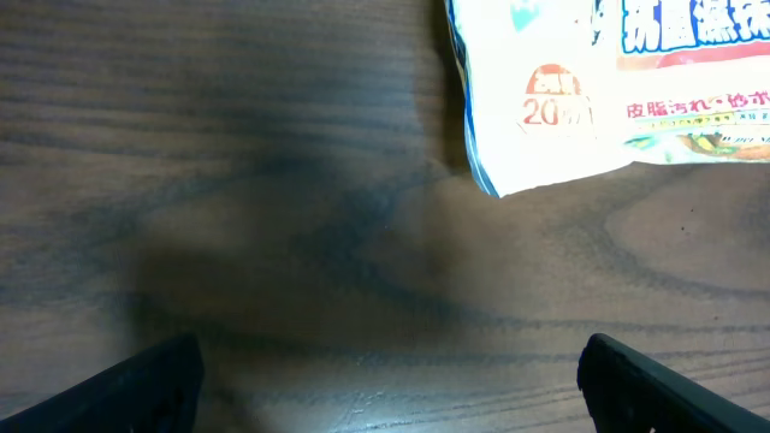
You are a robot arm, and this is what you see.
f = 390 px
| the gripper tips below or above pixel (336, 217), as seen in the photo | below |
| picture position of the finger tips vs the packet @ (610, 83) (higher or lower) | lower |
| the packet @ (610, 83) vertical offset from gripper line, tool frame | up: 2.1 in |
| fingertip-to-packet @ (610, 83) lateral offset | right: 3.5 in |
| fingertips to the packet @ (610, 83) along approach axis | 3.6 in |
